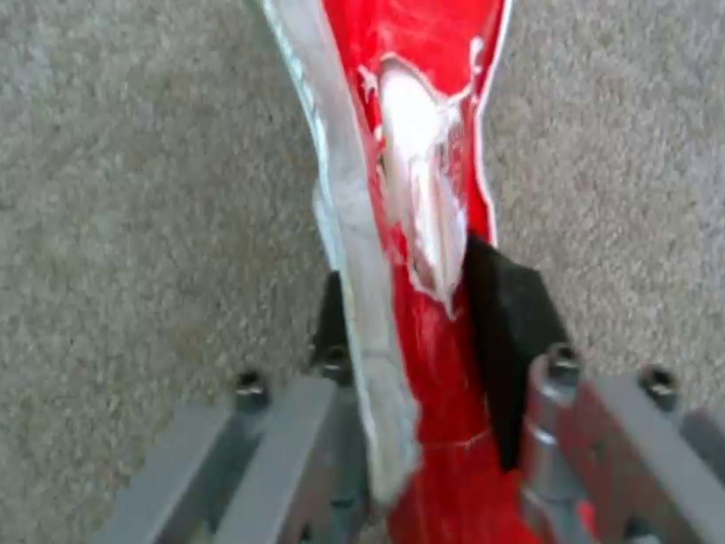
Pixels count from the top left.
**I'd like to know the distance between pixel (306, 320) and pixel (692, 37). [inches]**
7.1

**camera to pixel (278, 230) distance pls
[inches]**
5.3

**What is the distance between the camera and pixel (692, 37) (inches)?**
6.6

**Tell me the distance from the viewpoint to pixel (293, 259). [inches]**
5.3

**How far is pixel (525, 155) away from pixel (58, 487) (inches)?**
6.4

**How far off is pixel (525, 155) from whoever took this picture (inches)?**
6.0

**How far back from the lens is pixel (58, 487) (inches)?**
4.7

